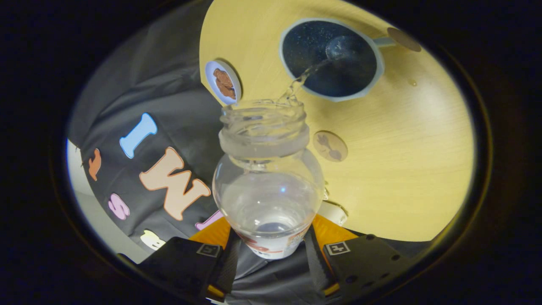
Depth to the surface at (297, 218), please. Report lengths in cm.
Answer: 7.3 cm
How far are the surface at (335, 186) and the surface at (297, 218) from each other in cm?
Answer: 40.1 cm
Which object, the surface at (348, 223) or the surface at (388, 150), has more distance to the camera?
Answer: the surface at (348, 223)
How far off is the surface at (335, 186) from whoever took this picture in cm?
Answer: 42.0 cm
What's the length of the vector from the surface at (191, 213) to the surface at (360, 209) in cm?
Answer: 79.2 cm
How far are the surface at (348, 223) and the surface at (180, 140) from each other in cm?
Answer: 99.0 cm
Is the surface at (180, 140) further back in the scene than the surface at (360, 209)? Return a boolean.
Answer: true
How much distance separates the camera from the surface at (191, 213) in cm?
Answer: 59.3 cm
